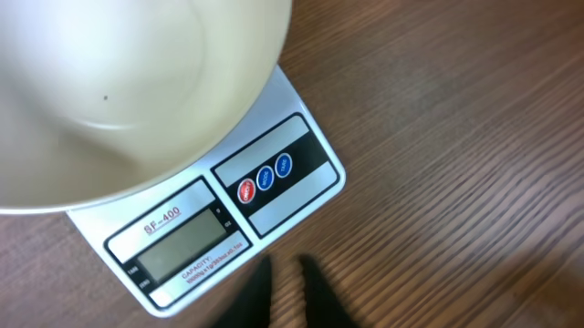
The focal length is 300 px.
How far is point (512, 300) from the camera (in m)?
0.246
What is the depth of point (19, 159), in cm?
12.6
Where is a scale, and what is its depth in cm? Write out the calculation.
Position in the image: (173, 236)
Endpoints: (111, 270), (318, 127)
Size in the image = √((318 − 111)² + (270 − 127)²) = 252 px
Physical size ≈ 15.1 cm
Depth = focal length × physical size / size in the image = 300 × 15.1 / 252 = 18.0 cm
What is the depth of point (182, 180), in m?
0.176
